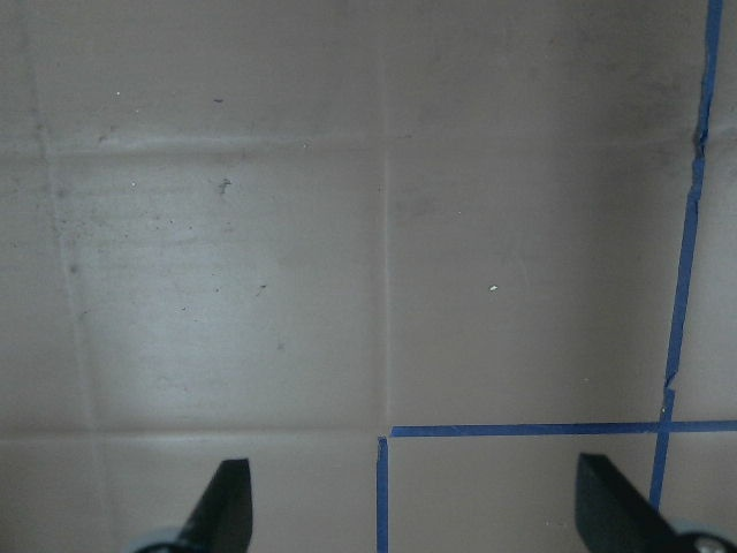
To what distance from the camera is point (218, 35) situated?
0.373 metres

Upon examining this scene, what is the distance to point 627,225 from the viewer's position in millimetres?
404

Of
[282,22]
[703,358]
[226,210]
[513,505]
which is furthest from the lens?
[513,505]

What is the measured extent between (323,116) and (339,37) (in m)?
0.055

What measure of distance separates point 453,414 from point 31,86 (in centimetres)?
40.6

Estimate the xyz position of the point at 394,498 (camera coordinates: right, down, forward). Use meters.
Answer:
(0.016, 0.196, 0.463)

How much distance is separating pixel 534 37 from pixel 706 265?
0.718ft

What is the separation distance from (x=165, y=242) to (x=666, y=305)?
0.394m

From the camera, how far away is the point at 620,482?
0.127m

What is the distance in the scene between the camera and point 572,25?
37.1 cm

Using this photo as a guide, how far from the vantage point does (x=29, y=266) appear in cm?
41.4

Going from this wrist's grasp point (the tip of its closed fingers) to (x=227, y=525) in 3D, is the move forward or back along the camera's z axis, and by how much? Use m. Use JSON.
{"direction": "back", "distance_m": 0.038}

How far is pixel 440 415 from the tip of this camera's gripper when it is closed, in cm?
29.3

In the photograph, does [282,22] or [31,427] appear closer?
[282,22]

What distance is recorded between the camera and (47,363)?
43.4cm

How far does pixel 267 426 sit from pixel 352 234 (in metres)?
0.179

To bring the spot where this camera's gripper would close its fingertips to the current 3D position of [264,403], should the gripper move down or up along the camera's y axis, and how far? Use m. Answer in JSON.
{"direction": "down", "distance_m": 0.049}

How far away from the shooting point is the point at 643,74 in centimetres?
37.8

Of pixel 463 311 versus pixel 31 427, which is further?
pixel 31 427

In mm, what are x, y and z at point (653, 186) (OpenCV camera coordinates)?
(208, -65, 397)

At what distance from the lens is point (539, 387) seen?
437 millimetres

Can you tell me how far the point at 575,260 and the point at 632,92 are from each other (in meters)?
0.127

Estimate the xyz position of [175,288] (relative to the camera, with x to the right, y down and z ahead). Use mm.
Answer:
(-157, 12, 418)

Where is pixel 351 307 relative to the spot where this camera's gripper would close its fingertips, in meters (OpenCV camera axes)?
(-0.030, -0.033, 0.261)

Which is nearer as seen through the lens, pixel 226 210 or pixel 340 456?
pixel 226 210

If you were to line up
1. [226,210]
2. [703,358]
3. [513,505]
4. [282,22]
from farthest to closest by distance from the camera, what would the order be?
1. [513,505]
2. [703,358]
3. [226,210]
4. [282,22]

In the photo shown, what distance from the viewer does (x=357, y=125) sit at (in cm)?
38.7
